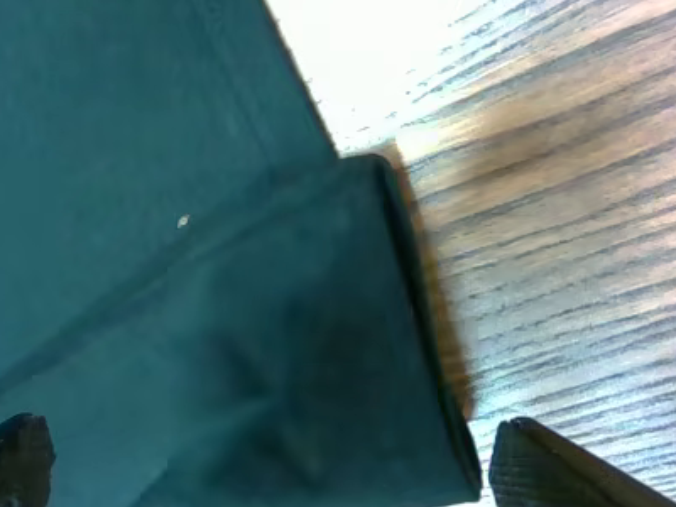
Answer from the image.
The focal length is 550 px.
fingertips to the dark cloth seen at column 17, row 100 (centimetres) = 13.5
